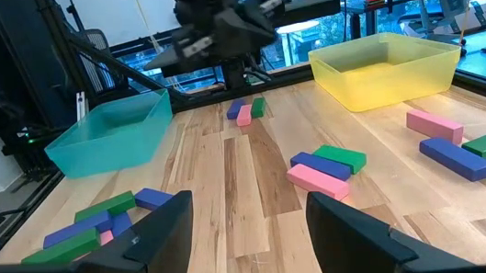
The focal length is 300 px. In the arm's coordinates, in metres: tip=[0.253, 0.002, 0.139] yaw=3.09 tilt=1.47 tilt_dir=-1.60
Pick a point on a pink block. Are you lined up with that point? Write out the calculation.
Pink block: at (432, 125)
Where the gripper would land if lowered straight down: below the picture
Offset right in the picture ≈ 0.225 m
Offset up in the picture ≈ 0.266 m
Picture right, in the arm's axes = (cos(yaw), sin(yaw)) = (cos(3.09), sin(3.09)) = (-0.999, 0.052)
Picture up, in the arm's axes = (-sin(yaw), cos(yaw)) = (-0.052, -0.999)
Move = offset right × picture right + offset up × picture up = 0.225 × (-0.999, 0.052) + 0.266 × (-0.052, -0.999) = (-0.239, -0.254) m
New position = tip + move = (0.253, 0.002) + (-0.239, -0.254) = (0.014, -0.252) m
Distance to move = √((-0.239)² + (-0.254)²) = 0.349 m
Lined up (within 0.02 m)? 0.349 ≥ 0.02, so no
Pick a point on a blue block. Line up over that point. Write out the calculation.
Blue block: at (473, 166)
Where the gripper would land if lowered straight down: below the picture
Offset right in the picture ≈ 0.212 m
Offset up in the picture ≈ 0.174 m
Picture right, in the arm's axes = (cos(yaw), sin(yaw)) = (cos(3.09), sin(3.09)) = (-0.999, 0.052)
Picture up, in the arm's axes = (-sin(yaw), cos(yaw)) = (-0.052, -0.999)
Move = offset right × picture right + offset up × picture up = 0.212 × (-0.999, 0.052) + 0.174 × (-0.052, -0.999) = (-0.221, -0.163) m
New position = tip + move = (0.253, 0.002) + (-0.221, -0.163) = (0.032, -0.161) m
Distance to move = √((-0.221)² + (-0.163)²) = 0.275 m
Lined up already (within 0.02 m)? 0.275 ≥ 0.02, so no
